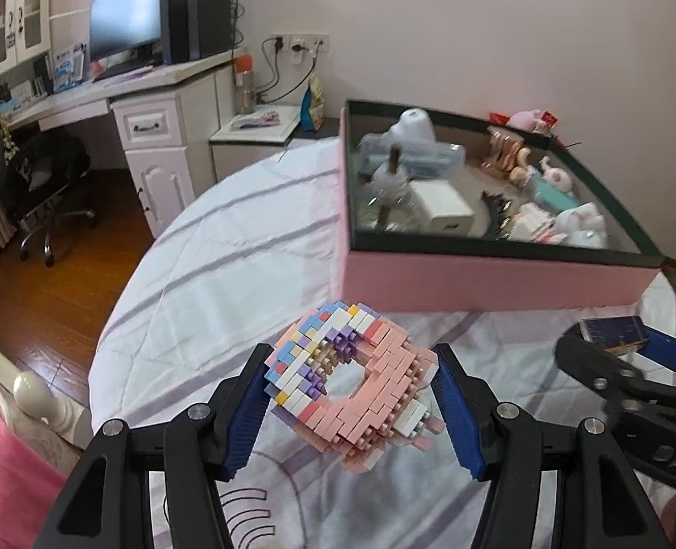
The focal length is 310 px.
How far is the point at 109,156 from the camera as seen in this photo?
58.95 inches

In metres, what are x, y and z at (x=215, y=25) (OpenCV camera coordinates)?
(-0.470, -0.926, 0.825)

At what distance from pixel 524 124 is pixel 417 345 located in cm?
127.0

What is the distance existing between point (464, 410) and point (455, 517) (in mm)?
78

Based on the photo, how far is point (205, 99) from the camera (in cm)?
90.9

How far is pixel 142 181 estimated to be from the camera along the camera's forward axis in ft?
3.21

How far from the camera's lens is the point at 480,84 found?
41.49 inches

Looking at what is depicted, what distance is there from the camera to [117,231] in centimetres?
127.2

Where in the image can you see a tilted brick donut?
(352,387)

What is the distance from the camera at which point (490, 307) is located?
0.18 meters

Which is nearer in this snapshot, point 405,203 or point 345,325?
point 345,325

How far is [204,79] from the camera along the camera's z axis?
2.800 feet

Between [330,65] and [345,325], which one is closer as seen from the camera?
[345,325]

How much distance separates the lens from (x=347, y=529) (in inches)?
3.89

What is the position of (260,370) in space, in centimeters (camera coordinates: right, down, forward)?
(-2.6, 3.2, 9.8)

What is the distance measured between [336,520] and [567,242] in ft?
0.81

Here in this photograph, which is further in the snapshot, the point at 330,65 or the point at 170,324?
the point at 330,65
